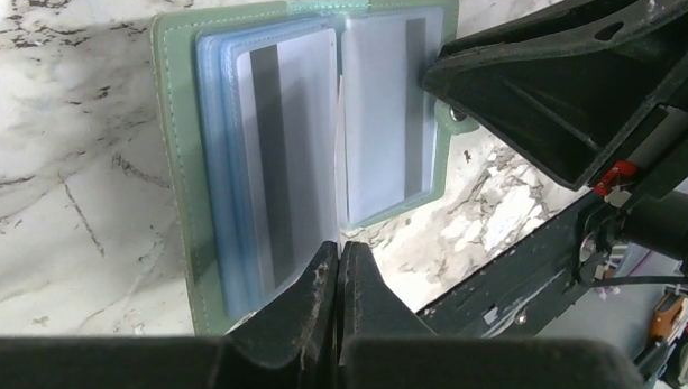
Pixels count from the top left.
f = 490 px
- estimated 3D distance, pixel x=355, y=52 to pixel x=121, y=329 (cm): 13.4
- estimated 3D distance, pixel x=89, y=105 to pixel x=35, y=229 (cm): 4.0
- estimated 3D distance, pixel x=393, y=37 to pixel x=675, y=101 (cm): 10.6
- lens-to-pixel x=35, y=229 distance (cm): 14.9
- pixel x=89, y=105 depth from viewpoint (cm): 14.6
